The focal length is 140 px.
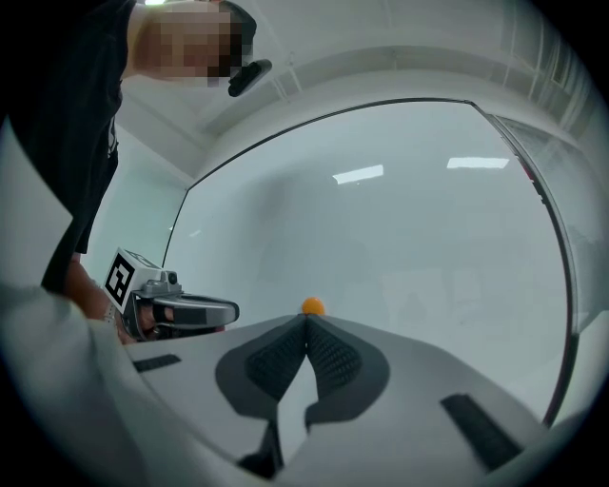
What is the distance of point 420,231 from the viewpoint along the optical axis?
0.161 metres

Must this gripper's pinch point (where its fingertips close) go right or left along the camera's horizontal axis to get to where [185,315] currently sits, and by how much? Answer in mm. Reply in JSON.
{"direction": "left", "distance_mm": 132}

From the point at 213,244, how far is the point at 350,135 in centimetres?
41.9

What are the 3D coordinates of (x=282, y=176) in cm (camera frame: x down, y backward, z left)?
(-14.8, -30.2, 5.7)

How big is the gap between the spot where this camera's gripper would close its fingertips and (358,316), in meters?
0.100

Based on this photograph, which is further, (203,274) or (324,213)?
(203,274)

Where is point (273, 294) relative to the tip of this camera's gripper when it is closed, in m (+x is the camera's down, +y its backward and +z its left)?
(0.031, -0.115, 0.048)

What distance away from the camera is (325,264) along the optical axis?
20.2 centimetres

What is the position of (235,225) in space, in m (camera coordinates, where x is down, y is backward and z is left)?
(-0.039, -0.315, 0.170)

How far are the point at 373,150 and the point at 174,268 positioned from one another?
2.294 feet

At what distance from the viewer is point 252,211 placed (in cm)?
30.4

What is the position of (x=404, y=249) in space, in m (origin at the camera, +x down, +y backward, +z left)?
(0.009, -0.164, -0.125)

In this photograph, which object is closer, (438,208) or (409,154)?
(438,208)

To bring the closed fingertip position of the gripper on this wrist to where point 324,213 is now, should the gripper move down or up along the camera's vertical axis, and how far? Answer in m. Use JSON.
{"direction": "up", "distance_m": 0.100}

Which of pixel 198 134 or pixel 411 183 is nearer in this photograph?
pixel 411 183

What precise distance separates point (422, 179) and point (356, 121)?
21.9 cm

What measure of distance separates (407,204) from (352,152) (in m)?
0.148

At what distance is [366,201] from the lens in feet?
0.673

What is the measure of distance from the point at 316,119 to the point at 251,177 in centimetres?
24.6

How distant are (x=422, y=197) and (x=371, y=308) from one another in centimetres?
17.2

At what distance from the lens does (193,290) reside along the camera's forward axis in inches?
12.63

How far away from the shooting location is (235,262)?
0.278 m

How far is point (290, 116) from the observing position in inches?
43.75

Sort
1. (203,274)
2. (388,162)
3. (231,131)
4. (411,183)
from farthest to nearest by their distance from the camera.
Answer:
(231,131), (203,274), (388,162), (411,183)

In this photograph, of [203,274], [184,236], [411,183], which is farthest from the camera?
[184,236]

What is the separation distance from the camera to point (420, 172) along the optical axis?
0.592 ft

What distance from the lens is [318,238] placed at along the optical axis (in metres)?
0.220
